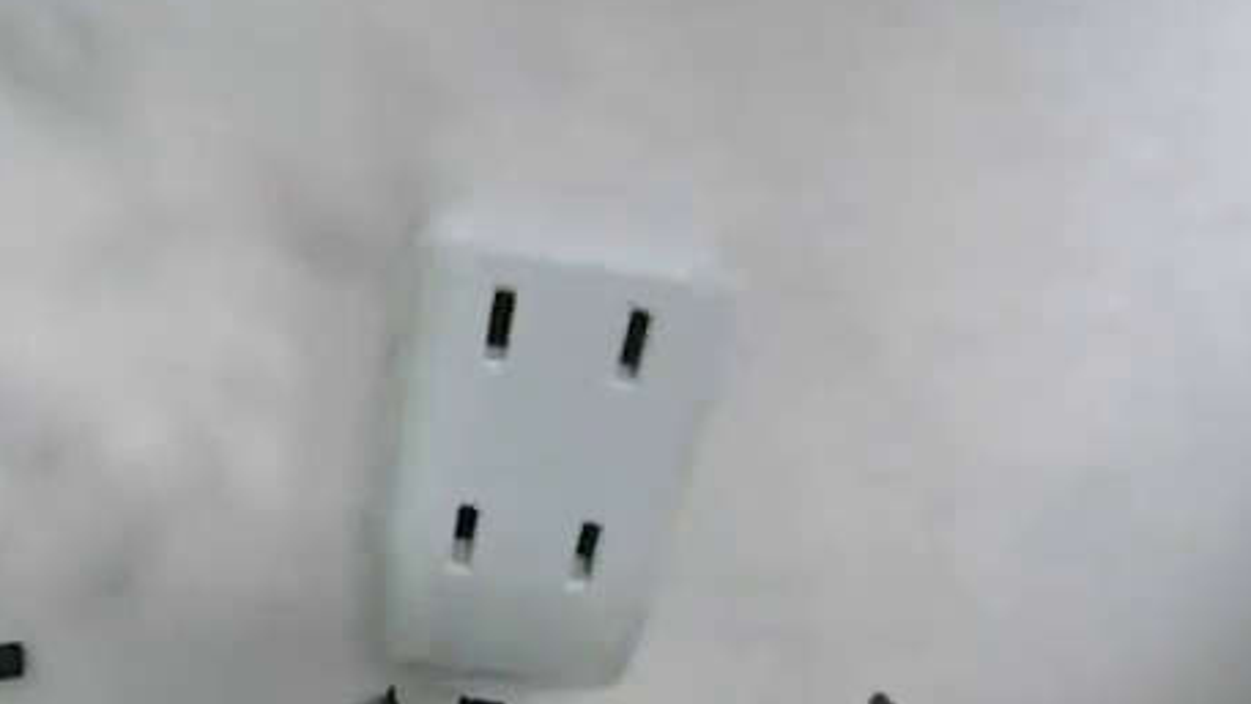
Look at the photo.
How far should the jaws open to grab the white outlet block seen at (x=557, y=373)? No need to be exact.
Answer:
About 3 centimeters
